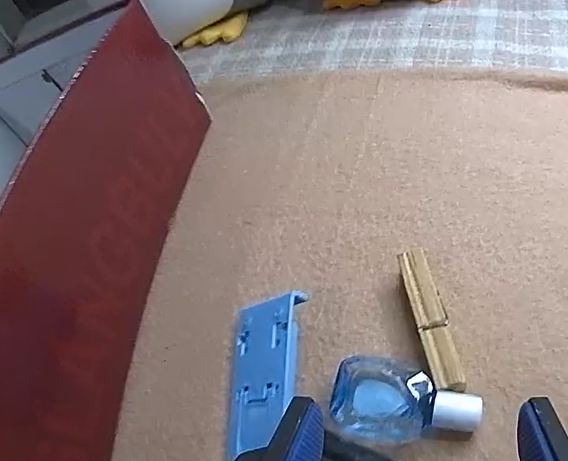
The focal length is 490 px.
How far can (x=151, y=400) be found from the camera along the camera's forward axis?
8.50 inches

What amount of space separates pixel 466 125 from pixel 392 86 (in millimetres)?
55

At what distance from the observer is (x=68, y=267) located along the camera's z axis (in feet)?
0.653

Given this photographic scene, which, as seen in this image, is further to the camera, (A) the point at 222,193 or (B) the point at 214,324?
(A) the point at 222,193

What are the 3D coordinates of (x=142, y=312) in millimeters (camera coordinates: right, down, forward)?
(-75, 40, 244)

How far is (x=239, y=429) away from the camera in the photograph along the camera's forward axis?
7.28 inches

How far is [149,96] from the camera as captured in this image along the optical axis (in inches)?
9.69

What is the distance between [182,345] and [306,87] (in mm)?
167

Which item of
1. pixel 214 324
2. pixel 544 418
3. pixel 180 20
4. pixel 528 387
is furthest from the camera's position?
pixel 180 20

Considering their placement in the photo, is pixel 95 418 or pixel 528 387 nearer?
pixel 528 387

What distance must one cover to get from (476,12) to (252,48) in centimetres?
16.1

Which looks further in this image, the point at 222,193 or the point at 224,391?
the point at 222,193

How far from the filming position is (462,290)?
0.616 ft

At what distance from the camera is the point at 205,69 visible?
1.155 feet

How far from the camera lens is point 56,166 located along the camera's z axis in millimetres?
192

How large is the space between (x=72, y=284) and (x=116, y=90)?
92 millimetres

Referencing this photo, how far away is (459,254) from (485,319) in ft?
0.105

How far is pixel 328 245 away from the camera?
0.735 ft

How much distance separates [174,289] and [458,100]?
0.588 feet

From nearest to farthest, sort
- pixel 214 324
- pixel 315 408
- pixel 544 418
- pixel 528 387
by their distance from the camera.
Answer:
pixel 544 418, pixel 315 408, pixel 528 387, pixel 214 324

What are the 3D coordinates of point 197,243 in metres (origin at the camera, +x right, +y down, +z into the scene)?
(-0.046, 0.006, 0.255)

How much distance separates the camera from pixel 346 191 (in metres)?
0.237

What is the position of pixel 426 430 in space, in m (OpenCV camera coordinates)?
(0.051, 0.074, 0.164)
